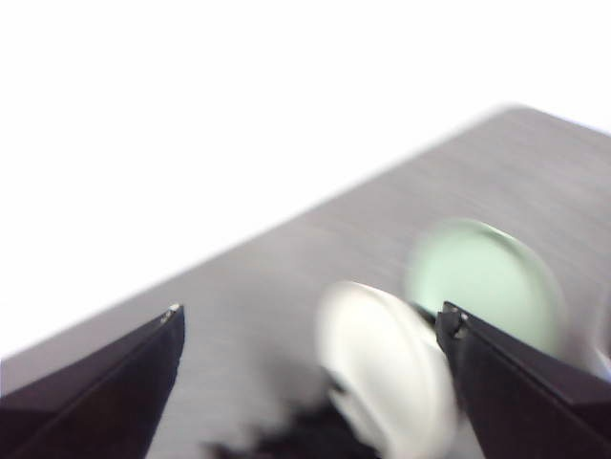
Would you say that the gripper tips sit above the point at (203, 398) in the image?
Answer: yes
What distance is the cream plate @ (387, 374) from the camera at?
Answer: approx. 51.7 centimeters
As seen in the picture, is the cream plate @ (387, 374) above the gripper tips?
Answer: no
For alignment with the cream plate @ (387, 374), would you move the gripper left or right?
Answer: right
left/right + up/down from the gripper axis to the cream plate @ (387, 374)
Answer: right: 8.9 centimeters, down: 27.0 centimeters
